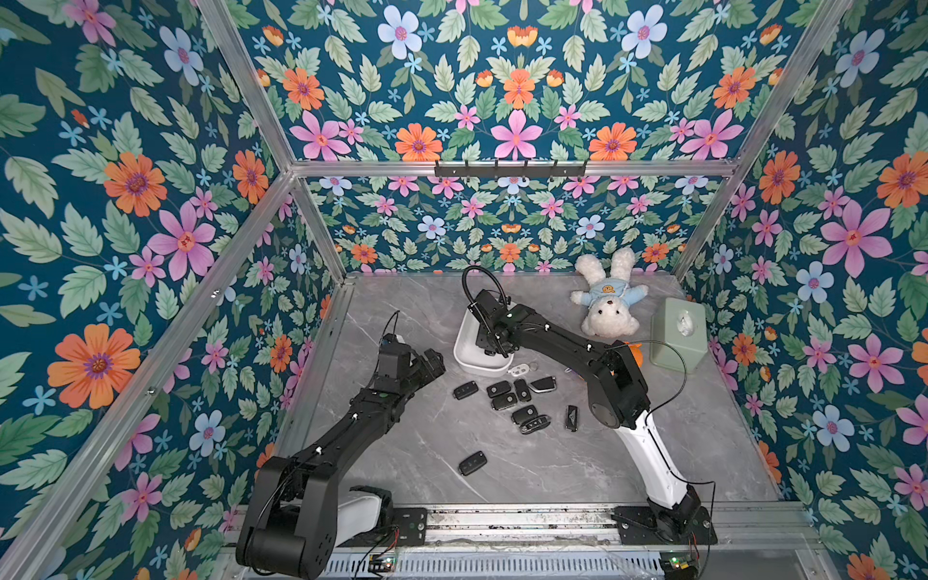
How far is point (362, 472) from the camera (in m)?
0.829
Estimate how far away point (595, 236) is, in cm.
115.5
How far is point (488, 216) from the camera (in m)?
1.086
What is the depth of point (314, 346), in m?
1.103
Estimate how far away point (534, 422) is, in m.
0.881
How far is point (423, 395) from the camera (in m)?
0.949
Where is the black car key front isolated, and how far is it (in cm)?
(475, 462), 82.7 cm
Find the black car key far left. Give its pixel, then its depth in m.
(460, 392), 0.941 m
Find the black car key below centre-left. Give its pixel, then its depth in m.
(506, 400), 0.920 m
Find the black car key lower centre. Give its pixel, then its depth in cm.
(522, 415), 90.3 cm
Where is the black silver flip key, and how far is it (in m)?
(541, 385), 0.958 m
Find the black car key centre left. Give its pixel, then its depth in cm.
(502, 387), 95.1 cm
